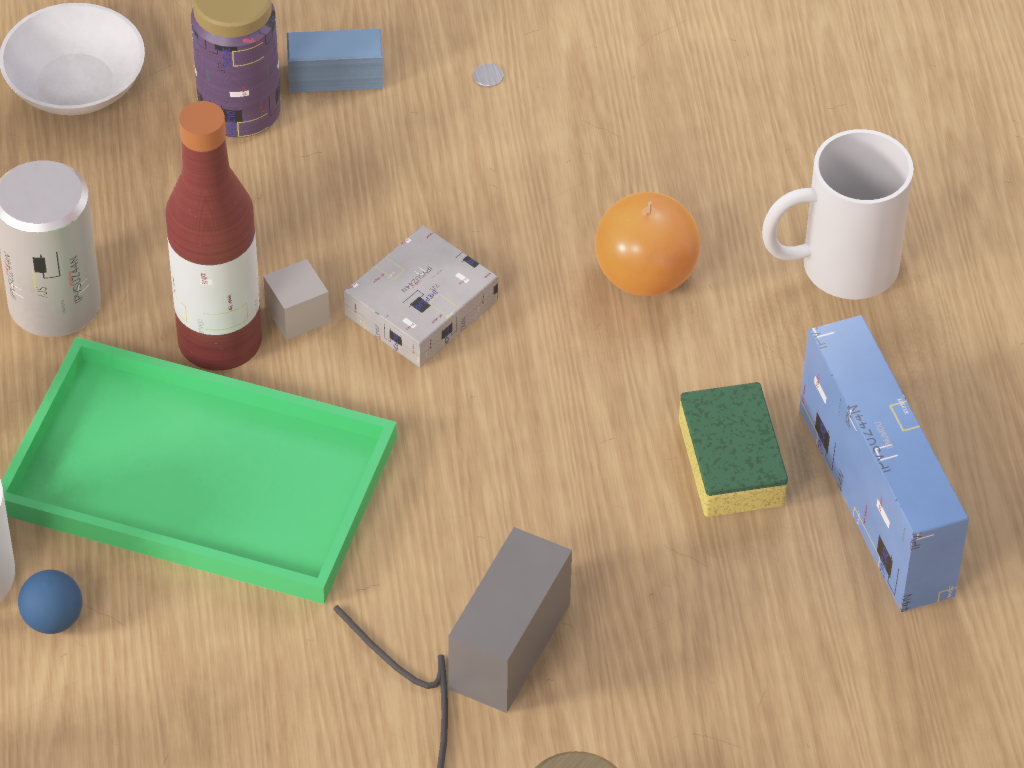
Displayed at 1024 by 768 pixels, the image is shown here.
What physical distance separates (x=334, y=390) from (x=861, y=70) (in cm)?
49.8

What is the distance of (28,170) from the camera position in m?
2.58

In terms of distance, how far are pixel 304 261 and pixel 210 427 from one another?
0.470 ft

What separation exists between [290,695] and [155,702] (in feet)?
0.29

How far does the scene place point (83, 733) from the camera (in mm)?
2442

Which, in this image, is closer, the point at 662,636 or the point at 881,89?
the point at 662,636

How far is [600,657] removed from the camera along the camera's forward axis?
8.147 feet

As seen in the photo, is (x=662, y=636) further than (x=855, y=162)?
No

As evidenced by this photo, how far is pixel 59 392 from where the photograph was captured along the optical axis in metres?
2.60

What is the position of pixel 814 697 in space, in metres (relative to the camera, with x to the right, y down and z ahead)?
(0.200, 0.207, 2.465)

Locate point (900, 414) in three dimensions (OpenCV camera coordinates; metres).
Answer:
(0.260, 0.020, 2.499)

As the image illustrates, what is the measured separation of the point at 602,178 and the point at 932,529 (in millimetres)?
445

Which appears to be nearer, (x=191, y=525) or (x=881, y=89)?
(x=191, y=525)

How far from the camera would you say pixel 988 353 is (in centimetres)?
264.8

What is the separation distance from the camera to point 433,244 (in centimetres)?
266.9

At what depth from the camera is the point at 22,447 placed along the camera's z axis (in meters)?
2.56

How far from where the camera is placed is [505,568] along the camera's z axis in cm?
245.1
